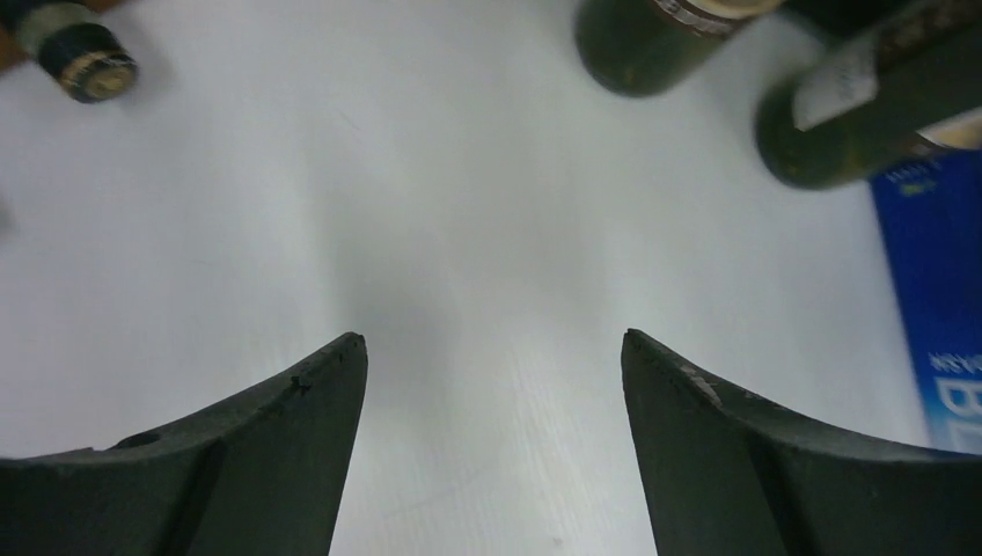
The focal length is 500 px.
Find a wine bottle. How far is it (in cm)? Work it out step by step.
Pixel: (881, 107)
Endpoints: (859, 36), (894, 163)
Apparent size = √((894 - 859)² + (163 - 36)²) = 132 px
Physical size ≈ 6.4 cm
Depth = focal length · physical size / apparent size = 500 · 6.4 / 132 = 24.2 cm
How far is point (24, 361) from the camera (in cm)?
21.4
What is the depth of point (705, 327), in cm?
28.8
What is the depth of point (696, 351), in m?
0.285
